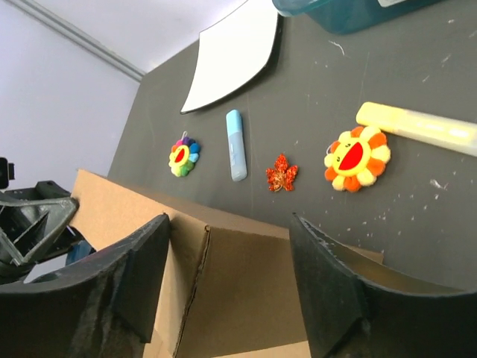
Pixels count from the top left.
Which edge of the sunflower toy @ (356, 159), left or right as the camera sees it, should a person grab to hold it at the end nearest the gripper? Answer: left
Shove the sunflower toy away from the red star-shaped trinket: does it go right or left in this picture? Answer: right
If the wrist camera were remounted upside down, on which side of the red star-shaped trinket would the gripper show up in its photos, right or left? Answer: right
